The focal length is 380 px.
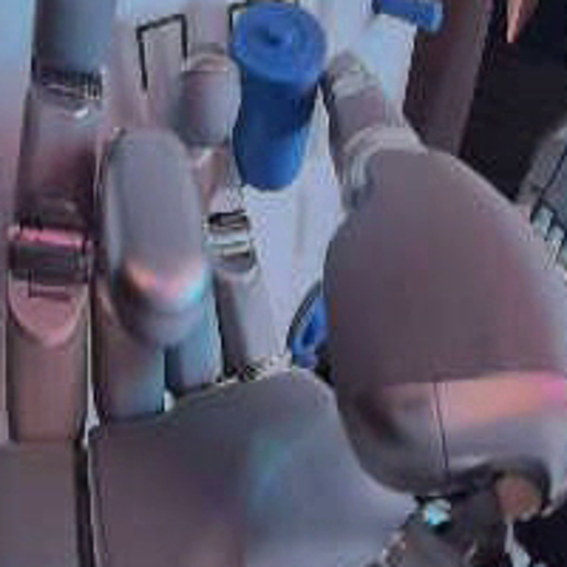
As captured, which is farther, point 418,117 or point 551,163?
point 418,117

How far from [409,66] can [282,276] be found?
0.630 feet

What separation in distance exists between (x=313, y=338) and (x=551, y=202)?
24.7 centimetres

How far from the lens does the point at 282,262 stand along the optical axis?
0.266 m

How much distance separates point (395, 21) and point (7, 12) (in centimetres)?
25.7

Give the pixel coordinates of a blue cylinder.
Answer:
[270,89]

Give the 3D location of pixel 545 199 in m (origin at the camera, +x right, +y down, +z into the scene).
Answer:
(0.249, -0.050, 0.307)

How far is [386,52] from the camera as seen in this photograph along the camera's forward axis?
25.4cm

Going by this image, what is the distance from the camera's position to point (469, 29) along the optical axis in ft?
1.419

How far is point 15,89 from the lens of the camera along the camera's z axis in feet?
0.295

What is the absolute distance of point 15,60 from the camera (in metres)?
0.086

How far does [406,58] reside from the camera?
29.1 centimetres

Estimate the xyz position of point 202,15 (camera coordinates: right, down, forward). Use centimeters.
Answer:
(-3.1, -7.9, 12.4)

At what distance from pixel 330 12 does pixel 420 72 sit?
0.644ft

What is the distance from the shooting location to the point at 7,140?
0.095 metres

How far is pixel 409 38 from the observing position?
0.920 ft
